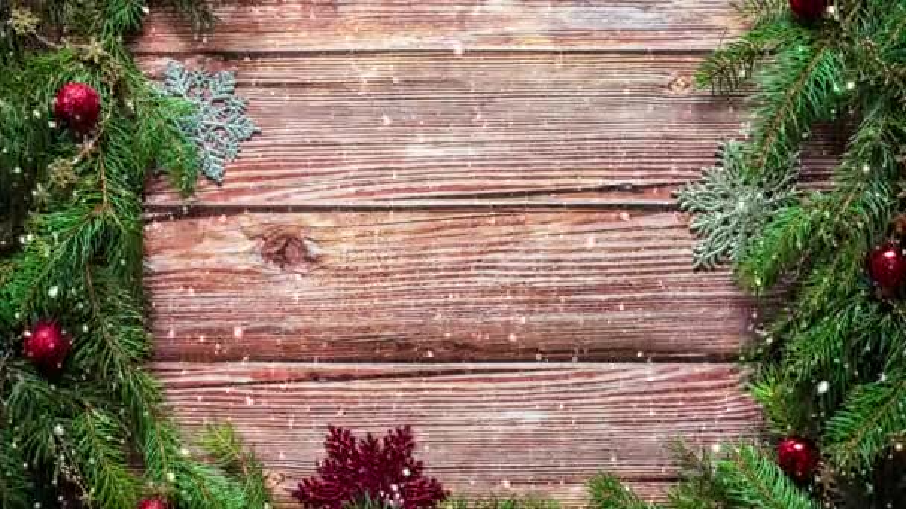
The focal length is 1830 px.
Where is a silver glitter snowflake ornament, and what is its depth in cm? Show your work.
Position in the image: (730, 206)
Edges: (693, 264), (792, 162)
Size in pixels = sqrt((792 - 693)**2 + (264 - 162)**2) = 142 px
Real size ~ 9.9 cm
Distance from the camera = focal length * real size / size in pixels = 1830 * 9.9 / 142 = 127.6 cm
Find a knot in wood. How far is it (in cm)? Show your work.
Position in the image: (289, 249)
Edges: (261, 246), (321, 255)
Size in pixels = sqrt((321 - 261)**2 + (255 - 246)**2) = 61 px
Real size ~ 4.3 cm
Distance from the camera = focal length * real size / size in pixels = 1830 * 4.3 / 61 = 129.0 cm
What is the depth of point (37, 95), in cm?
126.8
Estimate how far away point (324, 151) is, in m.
1.311
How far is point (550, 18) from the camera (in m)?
1.312
